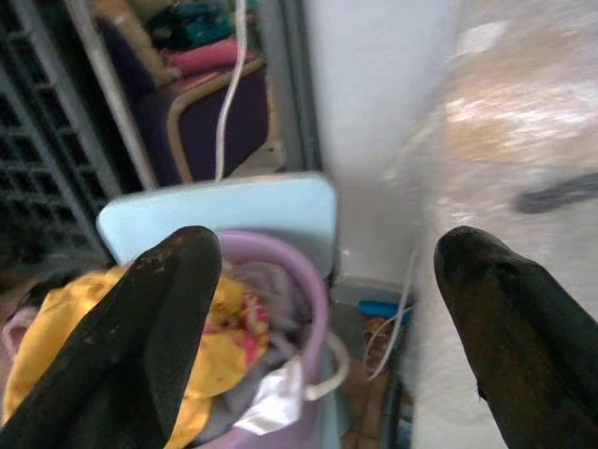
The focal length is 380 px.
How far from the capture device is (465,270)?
86 mm

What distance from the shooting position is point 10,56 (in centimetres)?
103.1

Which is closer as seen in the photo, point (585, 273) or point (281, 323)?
point (585, 273)

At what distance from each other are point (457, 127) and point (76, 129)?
121.4cm

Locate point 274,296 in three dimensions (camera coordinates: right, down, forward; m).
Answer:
(-0.031, 0.085, 0.436)

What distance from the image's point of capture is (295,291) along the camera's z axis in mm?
464

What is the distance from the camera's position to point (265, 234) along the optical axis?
0.577m

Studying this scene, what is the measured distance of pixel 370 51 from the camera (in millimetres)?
770

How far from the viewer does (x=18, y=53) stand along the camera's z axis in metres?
1.034

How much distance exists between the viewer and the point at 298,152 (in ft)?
2.927

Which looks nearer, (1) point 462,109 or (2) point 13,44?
(1) point 462,109

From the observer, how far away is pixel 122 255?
1.972ft

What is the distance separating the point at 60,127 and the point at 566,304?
54.26 inches

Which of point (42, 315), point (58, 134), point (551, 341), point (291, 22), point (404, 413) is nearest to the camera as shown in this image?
point (551, 341)

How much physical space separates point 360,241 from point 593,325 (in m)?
0.966

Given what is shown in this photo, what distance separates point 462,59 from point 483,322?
0.818ft

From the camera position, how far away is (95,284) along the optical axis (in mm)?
426

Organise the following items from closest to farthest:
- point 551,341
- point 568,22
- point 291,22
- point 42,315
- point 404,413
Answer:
point 551,341, point 568,22, point 42,315, point 291,22, point 404,413

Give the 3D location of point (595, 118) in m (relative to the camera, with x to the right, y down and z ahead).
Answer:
(0.174, -0.062, 0.219)

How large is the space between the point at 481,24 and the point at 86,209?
4.398 feet

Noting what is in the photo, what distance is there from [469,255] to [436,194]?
23.8cm

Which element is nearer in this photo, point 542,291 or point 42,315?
point 542,291

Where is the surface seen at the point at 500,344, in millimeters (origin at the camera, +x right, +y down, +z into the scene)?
(40, 24, 74)
